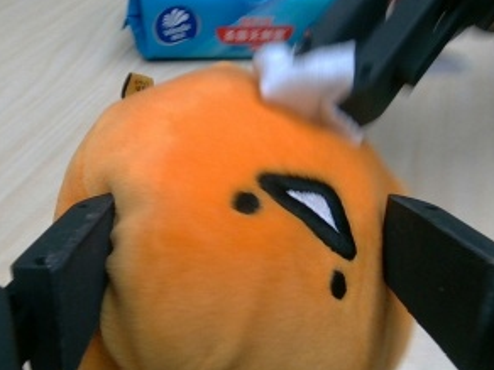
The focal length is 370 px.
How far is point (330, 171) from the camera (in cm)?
9.4
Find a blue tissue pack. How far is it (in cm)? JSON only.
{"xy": [190, 22], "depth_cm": 28.4}
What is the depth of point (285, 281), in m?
0.074
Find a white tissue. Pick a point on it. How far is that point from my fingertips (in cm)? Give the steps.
Where the fingertips would meet: at (249, 215), depth ≈ 11.4 cm
White tissue: at (307, 80), depth ≈ 10.0 cm
Forward = object depth - fingertip depth = 10.0 - 11.4 = -1.4 cm
Right of the fingertips ≈ 1.5 cm
Down from the fingertips ≈ -3.8 cm
Straight-line distance = √(forward² + right² + down²) = √((-1.4)² + 1.5² + (-3.8)²) = 4.3 cm
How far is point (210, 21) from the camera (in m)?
0.284
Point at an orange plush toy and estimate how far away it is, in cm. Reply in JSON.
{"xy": [254, 308], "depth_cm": 7.0}
